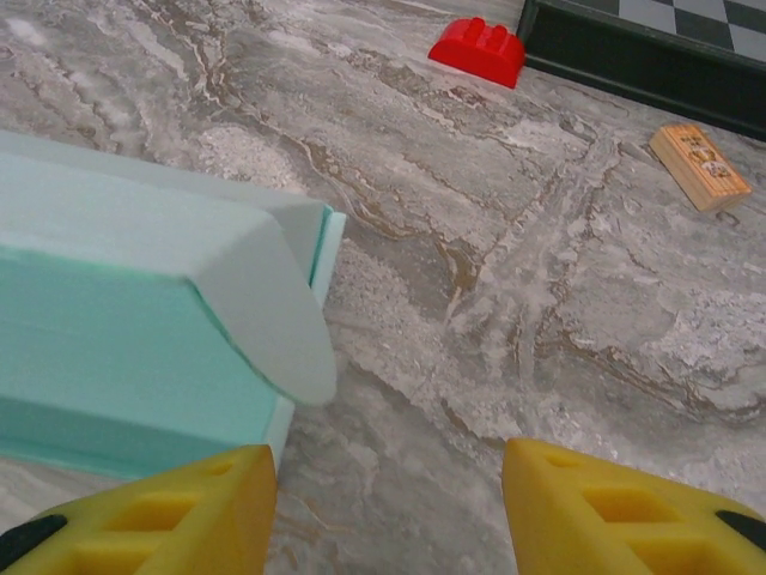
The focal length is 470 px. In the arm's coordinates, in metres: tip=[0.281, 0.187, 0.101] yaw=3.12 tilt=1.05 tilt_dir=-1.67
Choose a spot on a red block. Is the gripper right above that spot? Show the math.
Red block: at (487, 53)
Where the gripper would land: (361, 526)
Error right in the picture ≈ 0.077 m
Error up in the picture ≈ 0.276 m
Picture right, in the arm's axes = (cos(yaw), sin(yaw)) = (cos(3.12), sin(3.12)) = (-1.000, 0.022)
Picture up, in the arm's axes = (-sin(yaw), cos(yaw)) = (-0.022, -1.000)
Move = error right × picture right + error up × picture up = 0.077 × (-1.000, 0.022) + 0.276 × (-0.022, -1.000) = (-0.083, -0.274) m
New position = tip + move = (0.281, 0.187) + (-0.083, -0.274) = (0.198, -0.087) m
Distance to move = √((-0.083)² + (-0.274)²) = 0.286 m
Lined up (within 0.02 m)? 0.286 ≥ 0.02, so no
